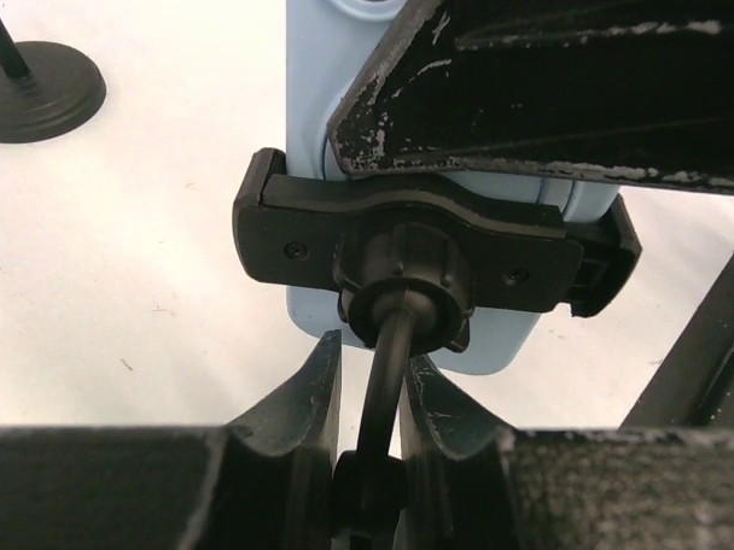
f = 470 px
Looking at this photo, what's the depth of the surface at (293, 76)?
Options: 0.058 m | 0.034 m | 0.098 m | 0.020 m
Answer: 0.098 m
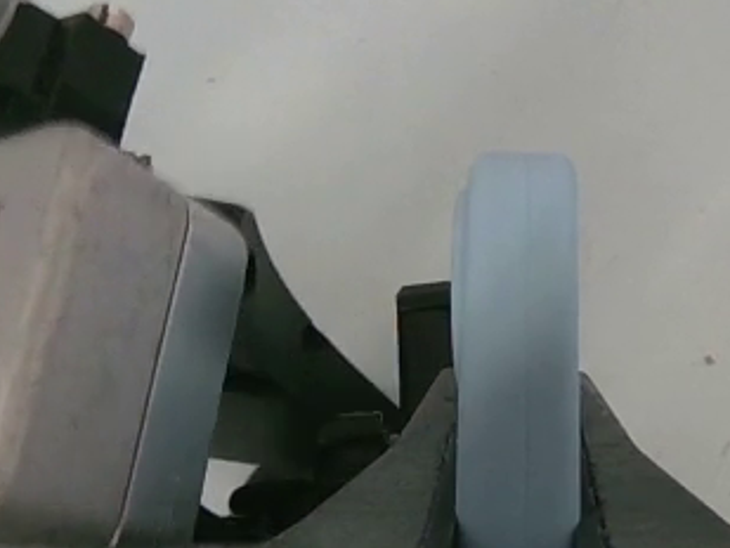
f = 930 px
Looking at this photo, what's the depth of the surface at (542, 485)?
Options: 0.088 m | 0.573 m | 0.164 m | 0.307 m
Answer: 0.088 m
